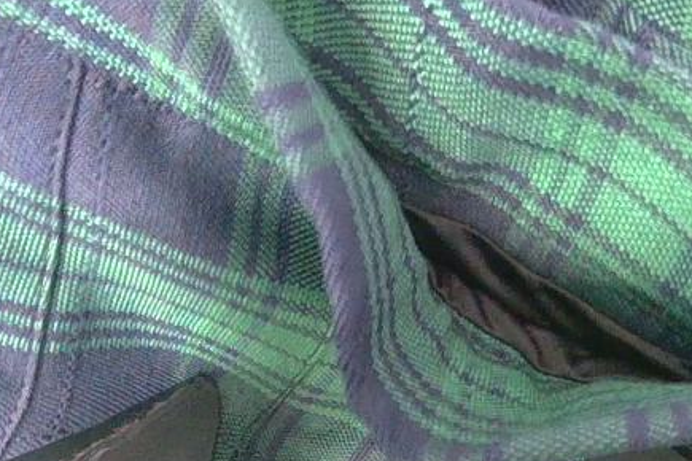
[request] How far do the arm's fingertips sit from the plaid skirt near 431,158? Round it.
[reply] My estimate: 2 inches.
